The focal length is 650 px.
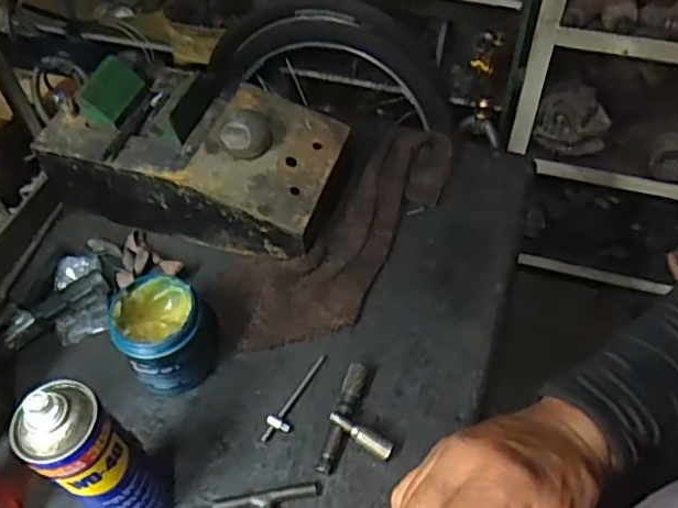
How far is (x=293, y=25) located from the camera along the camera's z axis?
4.986 ft

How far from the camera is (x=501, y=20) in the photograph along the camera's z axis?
57.96 inches

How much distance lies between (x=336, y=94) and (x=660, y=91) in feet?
2.507

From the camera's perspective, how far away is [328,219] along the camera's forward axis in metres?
0.803

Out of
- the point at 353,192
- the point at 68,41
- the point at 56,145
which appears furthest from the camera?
the point at 68,41

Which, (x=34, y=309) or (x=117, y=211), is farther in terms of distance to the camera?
(x=117, y=211)

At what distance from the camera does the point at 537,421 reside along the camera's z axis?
0.379 meters

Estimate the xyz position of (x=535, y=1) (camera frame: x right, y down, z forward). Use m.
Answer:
(0.429, -0.552, 1.428)

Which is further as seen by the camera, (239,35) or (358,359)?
(239,35)

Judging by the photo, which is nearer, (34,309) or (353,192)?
(34,309)

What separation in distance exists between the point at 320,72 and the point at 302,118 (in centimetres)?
89.0

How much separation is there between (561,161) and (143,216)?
962mm

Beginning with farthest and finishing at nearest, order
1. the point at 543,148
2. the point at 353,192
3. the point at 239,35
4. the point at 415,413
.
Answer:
the point at 239,35
the point at 543,148
the point at 353,192
the point at 415,413

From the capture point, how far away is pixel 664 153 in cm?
131.1

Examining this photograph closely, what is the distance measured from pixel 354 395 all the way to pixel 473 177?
354 millimetres

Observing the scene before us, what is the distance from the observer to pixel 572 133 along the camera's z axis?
135.9cm

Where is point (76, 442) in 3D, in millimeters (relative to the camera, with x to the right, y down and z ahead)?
(-186, 134, 455)

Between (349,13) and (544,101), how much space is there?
0.503m

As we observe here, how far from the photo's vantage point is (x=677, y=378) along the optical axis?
1.282 ft

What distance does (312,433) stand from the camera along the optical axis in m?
0.662

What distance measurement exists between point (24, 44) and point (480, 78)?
1222 mm

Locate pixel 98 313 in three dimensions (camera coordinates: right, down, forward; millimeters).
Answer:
(-283, 70, 755)

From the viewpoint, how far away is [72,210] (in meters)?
0.845
